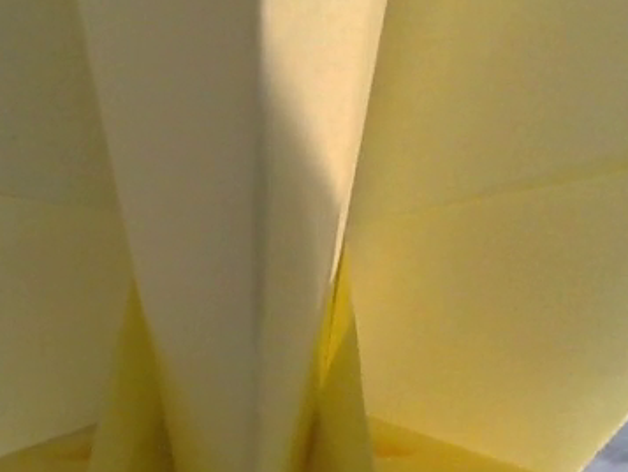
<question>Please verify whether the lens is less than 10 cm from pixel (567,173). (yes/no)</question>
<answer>Yes</answer>
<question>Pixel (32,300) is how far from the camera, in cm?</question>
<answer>8.2 cm</answer>
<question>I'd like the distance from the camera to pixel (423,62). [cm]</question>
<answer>8.0 cm</answer>
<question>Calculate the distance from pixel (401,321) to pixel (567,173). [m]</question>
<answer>0.027 m</answer>
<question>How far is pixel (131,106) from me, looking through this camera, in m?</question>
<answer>0.068 m</answer>
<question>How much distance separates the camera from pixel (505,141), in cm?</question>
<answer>8.4 cm</answer>
